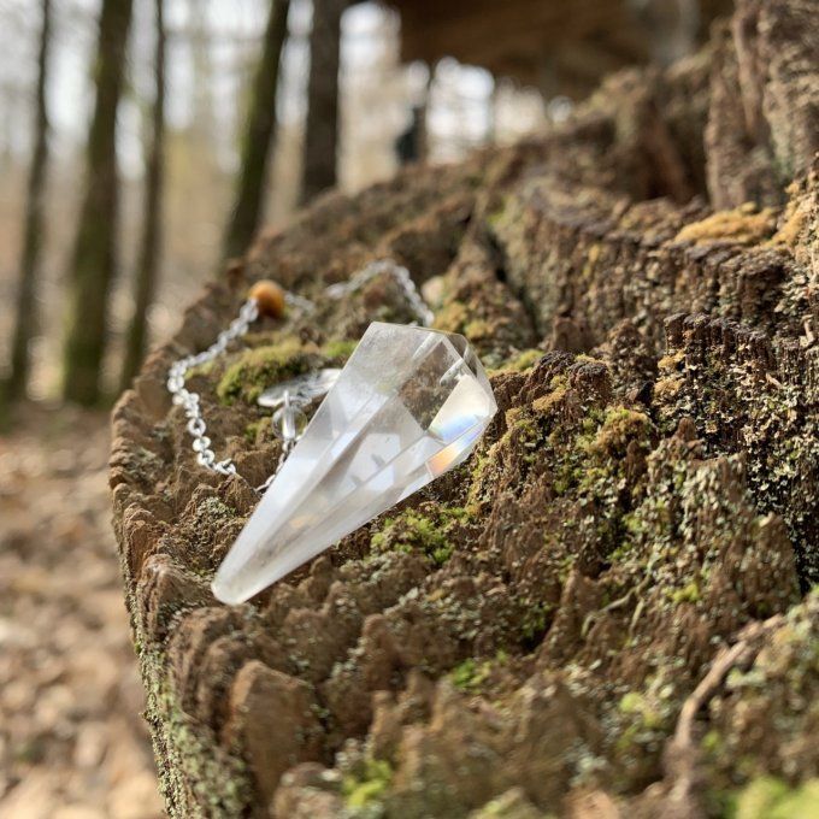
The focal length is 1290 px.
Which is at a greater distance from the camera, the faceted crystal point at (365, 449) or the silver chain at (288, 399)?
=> silver chain
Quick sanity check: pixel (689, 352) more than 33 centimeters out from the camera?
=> no
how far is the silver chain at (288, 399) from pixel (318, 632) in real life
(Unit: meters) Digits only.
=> 0.044
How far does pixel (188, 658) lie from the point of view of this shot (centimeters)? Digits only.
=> 13.2
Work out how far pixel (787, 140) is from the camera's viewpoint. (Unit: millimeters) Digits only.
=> 188
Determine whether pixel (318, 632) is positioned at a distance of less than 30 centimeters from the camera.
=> yes
